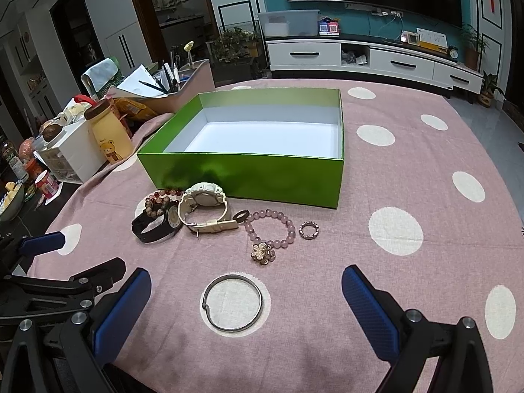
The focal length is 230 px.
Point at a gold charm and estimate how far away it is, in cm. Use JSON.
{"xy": [262, 254], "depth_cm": 22.9}
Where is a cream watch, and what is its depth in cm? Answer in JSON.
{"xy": [204, 194], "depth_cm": 27.5}
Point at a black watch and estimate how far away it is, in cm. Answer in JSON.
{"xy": [171, 224], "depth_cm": 26.9}
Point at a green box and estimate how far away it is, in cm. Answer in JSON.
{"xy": [266, 143], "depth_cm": 37.5}
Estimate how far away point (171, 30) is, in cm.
239.5
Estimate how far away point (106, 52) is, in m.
2.099
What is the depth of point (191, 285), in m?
0.230
